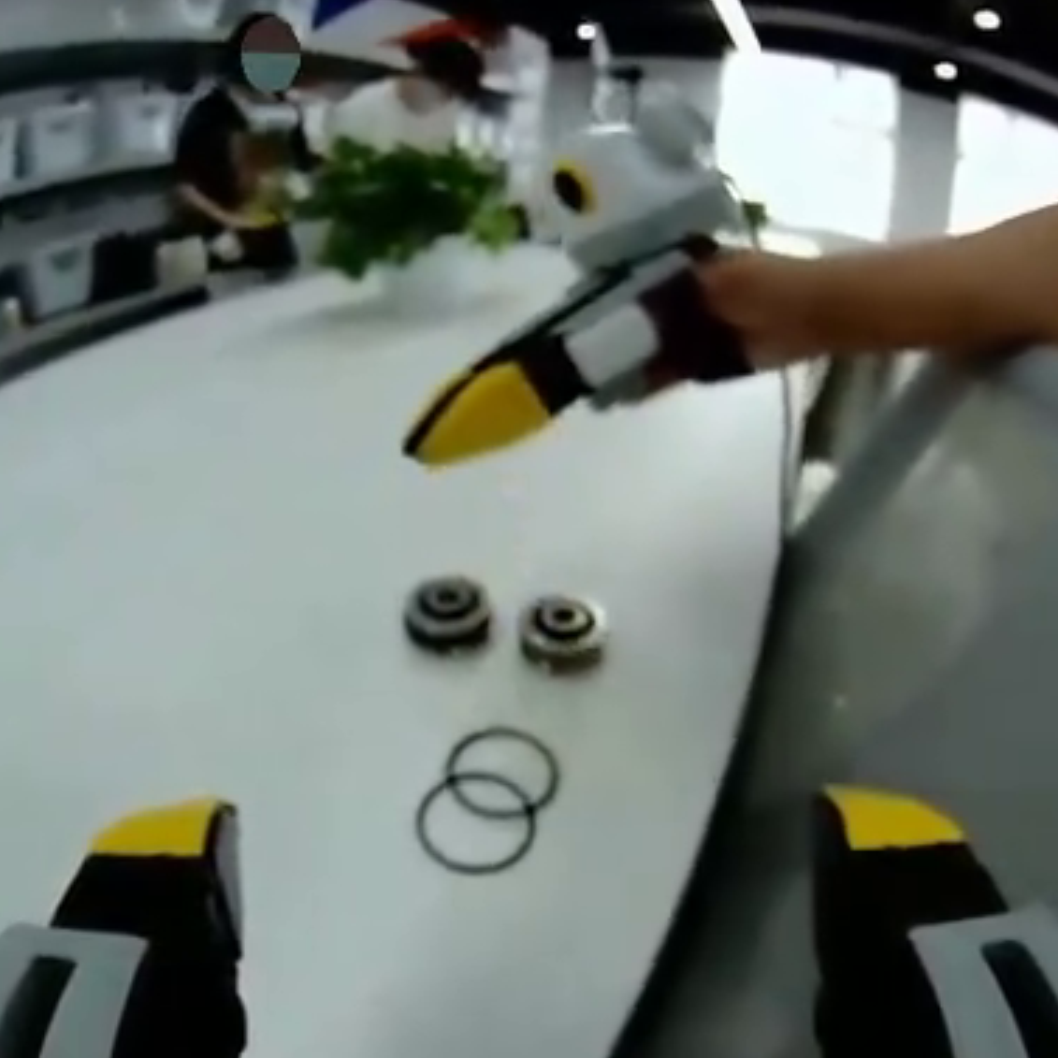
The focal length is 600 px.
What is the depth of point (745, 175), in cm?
409.4
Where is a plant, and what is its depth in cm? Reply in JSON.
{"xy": [388, 203], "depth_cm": 76.5}
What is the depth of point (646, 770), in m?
0.22
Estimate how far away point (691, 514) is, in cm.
39.1
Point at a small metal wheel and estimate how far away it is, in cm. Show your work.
Pixel: (444, 610)
Edges: (405, 614), (492, 614)
Size in pixels = 492 - 405 = 87 px
True size: about 4.1 cm
Depth = focal length * true size / size in pixels = 600 * 4.1 / 87 = 28.3 cm
